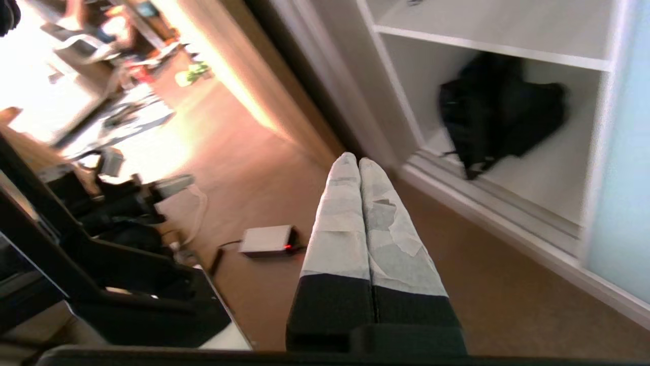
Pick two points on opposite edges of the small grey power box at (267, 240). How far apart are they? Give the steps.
True span ≈ 10.6 cm
Edge pixels: (267, 227), (268, 256)
Span in the image = √((268 − 267)² + (256 − 227)²) = 29 px
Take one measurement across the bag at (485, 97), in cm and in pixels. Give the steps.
True span ≈ 28.4 cm
Edge pixels: (462, 69), (528, 149)
Span in the image = √((528 − 462)² + (149 − 69)²) = 104 px
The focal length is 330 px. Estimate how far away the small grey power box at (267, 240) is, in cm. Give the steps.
Distance = focal length × true span ÷ span in the image = 330 × 10.6 ÷ 29 = 120.6 cm
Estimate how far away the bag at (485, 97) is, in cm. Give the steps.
Distance = focal length × true span ÷ span in the image = 330 × 28.4 ÷ 104 = 90.1 cm
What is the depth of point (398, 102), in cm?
93.0
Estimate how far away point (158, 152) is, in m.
2.146
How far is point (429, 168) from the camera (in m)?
1.012
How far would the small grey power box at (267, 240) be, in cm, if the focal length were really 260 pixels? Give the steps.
Distance = focal length × true span ÷ span in the image = 260 × 10.6 ÷ 29 = 95.0 cm
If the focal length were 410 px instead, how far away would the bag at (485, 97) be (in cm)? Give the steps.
Distance = focal length × true span ÷ span in the image = 410 × 28.4 ÷ 104 = 112.0 cm
